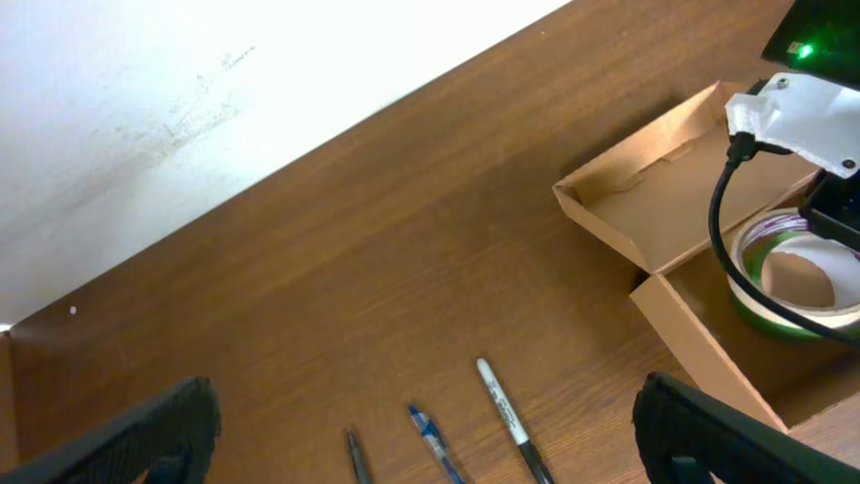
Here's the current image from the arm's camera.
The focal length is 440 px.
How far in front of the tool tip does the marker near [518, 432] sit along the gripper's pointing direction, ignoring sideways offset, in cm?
Depth-wise, along the approach, the marker near [518, 432] lies in front of the fingers by 22.3 cm.
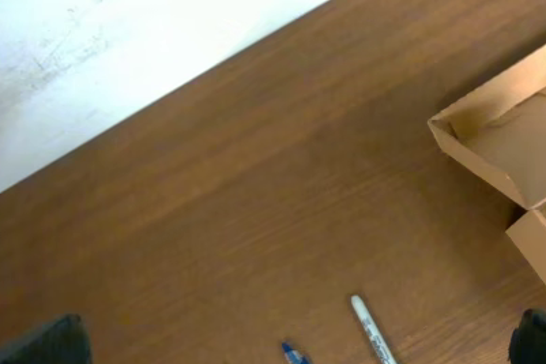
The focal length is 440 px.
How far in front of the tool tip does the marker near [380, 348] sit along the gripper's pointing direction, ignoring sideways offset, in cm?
Depth-wise, along the approach, the marker near [380, 348] lies in front of the fingers by 23.8 cm.
